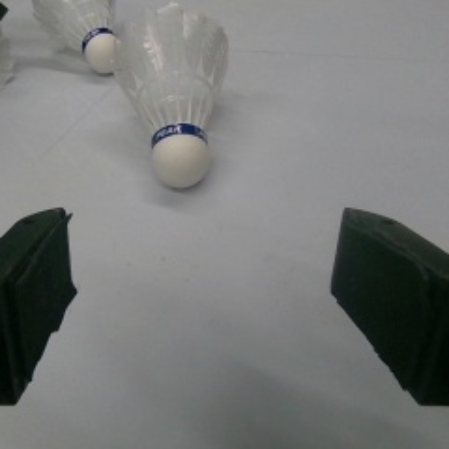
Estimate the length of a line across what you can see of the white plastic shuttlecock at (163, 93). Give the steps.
True span ≈ 4.5 cm
Edges: (122, 86), (212, 102)
Apparent span = √((212 − 122)² + (102 − 86)²) = 91 px
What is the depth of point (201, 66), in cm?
18.8
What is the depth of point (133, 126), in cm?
23.2
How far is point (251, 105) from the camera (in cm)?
22.7
